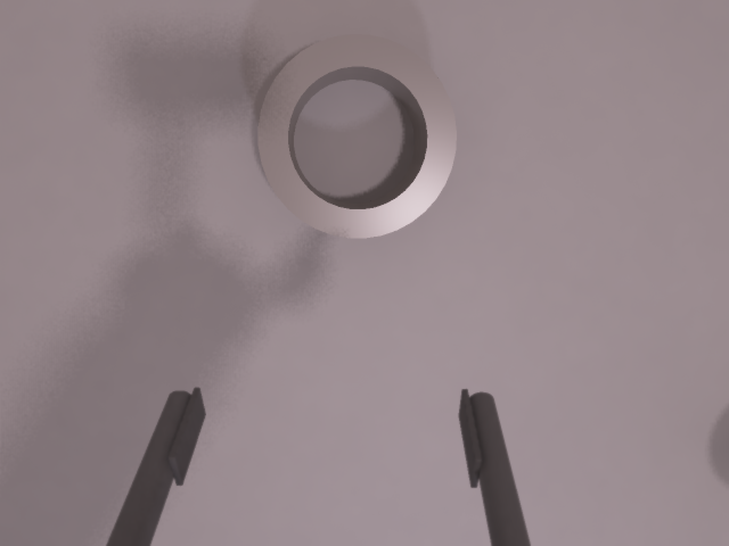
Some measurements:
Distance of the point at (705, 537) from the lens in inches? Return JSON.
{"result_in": 16.6}
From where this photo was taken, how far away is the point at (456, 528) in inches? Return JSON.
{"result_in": 16.0}
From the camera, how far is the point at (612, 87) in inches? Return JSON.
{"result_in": 13.9}
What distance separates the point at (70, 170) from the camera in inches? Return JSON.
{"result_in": 13.5}
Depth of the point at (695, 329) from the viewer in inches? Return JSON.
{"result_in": 15.3}
